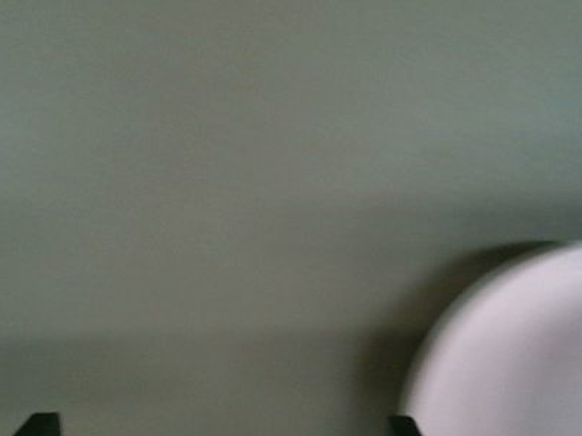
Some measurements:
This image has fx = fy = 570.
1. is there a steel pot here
no
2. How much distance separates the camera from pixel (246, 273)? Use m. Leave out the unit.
0.290
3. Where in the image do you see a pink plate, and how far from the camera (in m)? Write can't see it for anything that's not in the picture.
(573, 391), 0.313m
